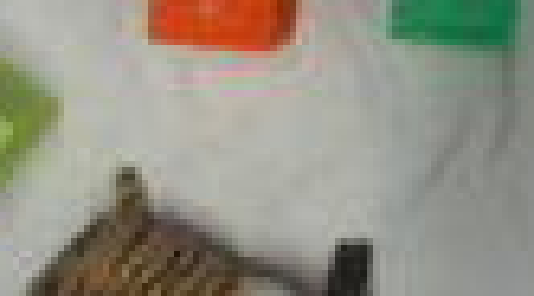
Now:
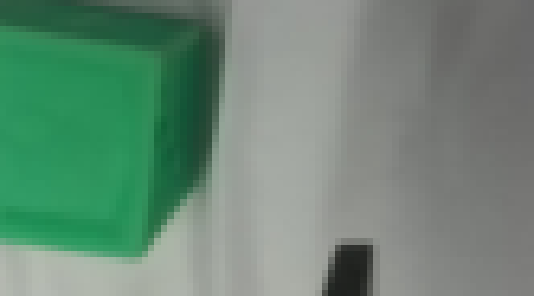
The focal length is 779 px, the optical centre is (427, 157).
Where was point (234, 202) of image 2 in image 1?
[528, 42]
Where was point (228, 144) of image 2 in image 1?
[524, 4]
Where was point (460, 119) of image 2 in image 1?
out of view
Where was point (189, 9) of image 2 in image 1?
out of view
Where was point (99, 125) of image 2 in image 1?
out of view
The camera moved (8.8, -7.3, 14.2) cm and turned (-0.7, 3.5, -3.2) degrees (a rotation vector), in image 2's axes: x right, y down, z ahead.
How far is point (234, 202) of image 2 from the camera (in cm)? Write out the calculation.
Match in image 1: (528, 42)
Lens distortion: small
With the camera's turn undone = (528, 42) rotated by (0.7, -3.5, 3.2) degrees = (487, 37)
Shift in x = 487 - 234 = 253 px
Pixels from centre = 487 - 427 = 60 px
Depth = (focal length * move right - pixels from centre * move ahead) / shift = (779 * 8.8 - 60 * 14.2) / 253 = (6855.2 - 852) / 253 = 6003.2 / 253 = 23.7 cm
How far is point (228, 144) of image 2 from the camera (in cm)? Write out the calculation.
Match in image 1: (524, 4)
Lens distortion: small
With the camera's turn undone = (524, 4) rotated by (0.7, -3.5, 3.2) degrees = (485, -1)
Shift in x = 485 - 228 = 257 px
Pixels from centre = 485 - 427 = 58 px
Depth = (focal length * move right - pixels from centre * move ahead) / shift = (779 * 8.8 - 58 * 14.2) / 257 = (6855.2 - 823.6) / 257 = 6031.6 / 257 = 23.5 cm
